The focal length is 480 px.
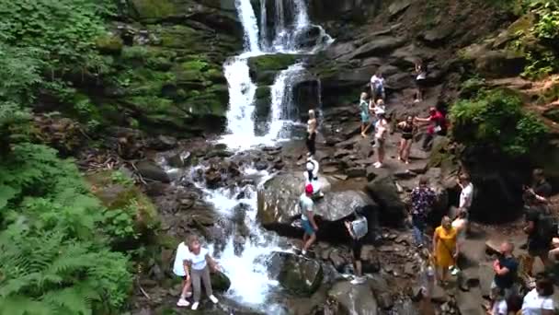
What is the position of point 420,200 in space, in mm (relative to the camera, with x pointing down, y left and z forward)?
(961, -3172, 10805)

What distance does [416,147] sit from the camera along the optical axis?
15.1 metres

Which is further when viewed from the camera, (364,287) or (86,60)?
(86,60)

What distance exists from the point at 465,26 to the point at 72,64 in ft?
48.8

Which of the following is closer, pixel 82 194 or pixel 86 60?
pixel 82 194

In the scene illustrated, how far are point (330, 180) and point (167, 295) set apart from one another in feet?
20.6

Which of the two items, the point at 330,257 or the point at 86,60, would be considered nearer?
the point at 330,257

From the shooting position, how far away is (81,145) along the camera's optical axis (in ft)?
49.5

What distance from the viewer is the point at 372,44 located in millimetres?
21062

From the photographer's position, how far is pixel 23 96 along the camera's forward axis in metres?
12.1

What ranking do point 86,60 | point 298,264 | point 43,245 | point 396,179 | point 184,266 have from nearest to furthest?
1. point 43,245
2. point 184,266
3. point 298,264
4. point 396,179
5. point 86,60

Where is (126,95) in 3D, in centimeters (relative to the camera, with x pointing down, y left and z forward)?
(-226, 558, 1752)

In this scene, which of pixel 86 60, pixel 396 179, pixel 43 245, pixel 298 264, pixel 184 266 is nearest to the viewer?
pixel 43 245

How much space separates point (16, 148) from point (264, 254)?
6.04 metres

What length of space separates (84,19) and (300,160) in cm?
927

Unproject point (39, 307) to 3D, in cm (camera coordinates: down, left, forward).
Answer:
(170, 273, 548)

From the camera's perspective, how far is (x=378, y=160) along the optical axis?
14.6 metres

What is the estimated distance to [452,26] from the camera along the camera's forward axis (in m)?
19.7

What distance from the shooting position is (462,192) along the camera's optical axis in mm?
10992

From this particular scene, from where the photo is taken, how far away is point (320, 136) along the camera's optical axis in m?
18.3

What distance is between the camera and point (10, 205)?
8.46m

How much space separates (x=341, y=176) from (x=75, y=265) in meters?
9.80

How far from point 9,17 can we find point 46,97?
287cm
